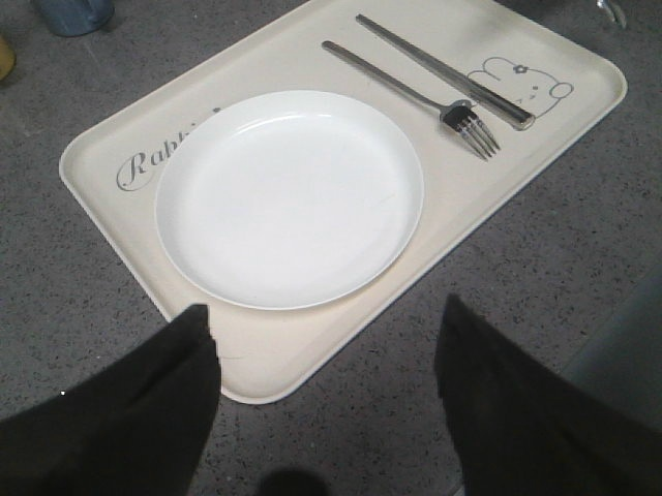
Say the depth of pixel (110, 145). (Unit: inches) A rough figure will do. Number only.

16

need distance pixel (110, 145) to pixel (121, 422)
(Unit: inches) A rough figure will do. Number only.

15

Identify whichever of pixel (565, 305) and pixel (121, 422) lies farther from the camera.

pixel (565, 305)

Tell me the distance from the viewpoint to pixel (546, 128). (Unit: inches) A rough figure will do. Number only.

15

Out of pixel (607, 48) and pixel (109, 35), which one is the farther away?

pixel (109, 35)

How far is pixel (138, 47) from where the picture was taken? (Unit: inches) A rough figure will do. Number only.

19

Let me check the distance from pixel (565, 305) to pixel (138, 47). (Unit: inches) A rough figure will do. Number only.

17

